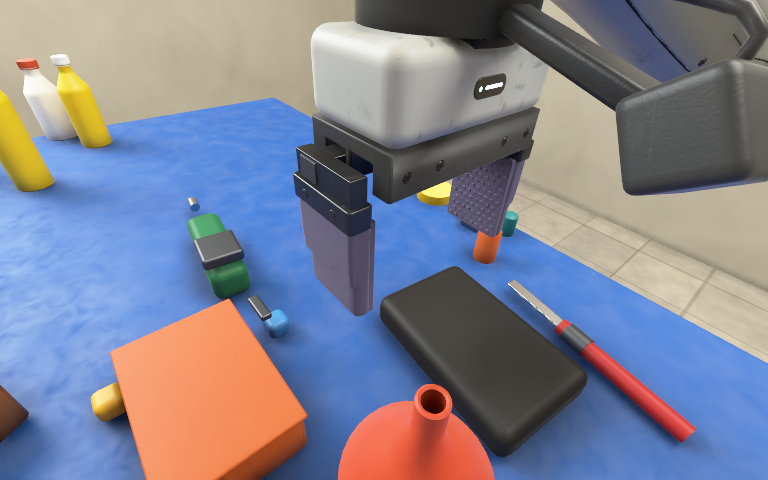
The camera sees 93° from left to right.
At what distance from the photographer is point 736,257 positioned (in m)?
1.743

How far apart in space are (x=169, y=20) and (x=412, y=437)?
2.475 meters

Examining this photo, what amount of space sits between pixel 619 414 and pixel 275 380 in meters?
0.371

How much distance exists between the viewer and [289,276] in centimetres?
55.7

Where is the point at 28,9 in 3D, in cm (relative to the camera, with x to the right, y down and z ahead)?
(-157.3, -102.0, 161.8)

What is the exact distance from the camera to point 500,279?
0.570m

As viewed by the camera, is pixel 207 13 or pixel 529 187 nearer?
pixel 207 13

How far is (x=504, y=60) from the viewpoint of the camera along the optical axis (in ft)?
0.449

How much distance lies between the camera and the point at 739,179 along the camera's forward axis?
70 millimetres

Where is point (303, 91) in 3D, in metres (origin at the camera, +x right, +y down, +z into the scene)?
(-0.581, -1.071, 2.638)

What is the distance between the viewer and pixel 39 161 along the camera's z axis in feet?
2.337

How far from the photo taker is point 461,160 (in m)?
0.152

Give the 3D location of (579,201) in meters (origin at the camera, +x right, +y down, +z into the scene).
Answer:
(1.193, -0.235, 2.232)

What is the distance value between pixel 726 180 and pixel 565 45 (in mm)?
52

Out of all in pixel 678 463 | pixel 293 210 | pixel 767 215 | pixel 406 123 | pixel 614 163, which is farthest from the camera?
pixel 614 163

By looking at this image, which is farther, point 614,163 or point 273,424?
point 614,163

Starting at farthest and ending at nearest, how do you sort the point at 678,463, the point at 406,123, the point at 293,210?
1. the point at 293,210
2. the point at 678,463
3. the point at 406,123

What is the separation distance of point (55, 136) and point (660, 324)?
1.317 metres

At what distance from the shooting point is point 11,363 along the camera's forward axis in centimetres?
42.2

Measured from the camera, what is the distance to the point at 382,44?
4.39 inches

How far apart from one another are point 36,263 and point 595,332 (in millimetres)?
823

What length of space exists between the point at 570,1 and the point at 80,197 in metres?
0.871

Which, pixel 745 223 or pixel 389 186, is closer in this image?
pixel 389 186
